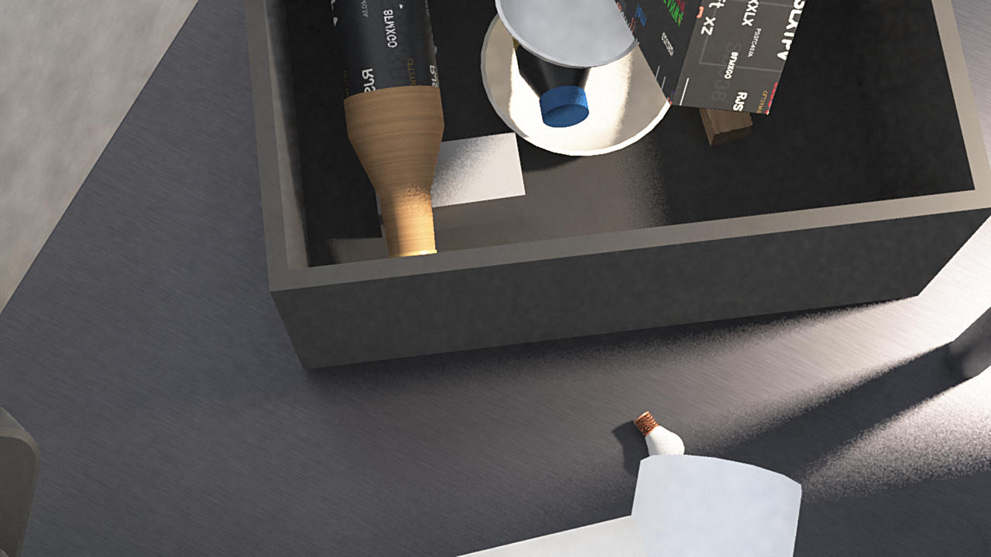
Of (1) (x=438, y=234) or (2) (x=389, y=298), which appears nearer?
(2) (x=389, y=298)

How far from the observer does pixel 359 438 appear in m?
1.00

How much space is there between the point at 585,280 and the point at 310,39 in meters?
0.30

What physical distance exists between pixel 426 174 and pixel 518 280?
0.12m

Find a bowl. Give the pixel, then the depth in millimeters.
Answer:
[569,30], 979 millimeters

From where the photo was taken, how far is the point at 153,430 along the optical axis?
100.2cm

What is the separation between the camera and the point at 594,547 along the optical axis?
1.948ft

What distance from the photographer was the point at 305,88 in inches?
42.11

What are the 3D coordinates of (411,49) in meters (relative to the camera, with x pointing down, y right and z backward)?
(-0.139, -0.051, -0.962)

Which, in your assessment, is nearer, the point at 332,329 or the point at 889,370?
the point at 332,329

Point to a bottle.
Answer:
[392,110]

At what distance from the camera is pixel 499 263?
85.8 cm

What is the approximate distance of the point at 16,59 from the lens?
4.741 feet

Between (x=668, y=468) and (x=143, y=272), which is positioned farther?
(x=143, y=272)

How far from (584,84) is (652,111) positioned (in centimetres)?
6.8

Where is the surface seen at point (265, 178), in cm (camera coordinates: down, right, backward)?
(-5.5, -12.6, -87.2)

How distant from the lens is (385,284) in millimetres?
866

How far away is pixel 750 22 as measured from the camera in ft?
2.73

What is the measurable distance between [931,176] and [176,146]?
486 millimetres
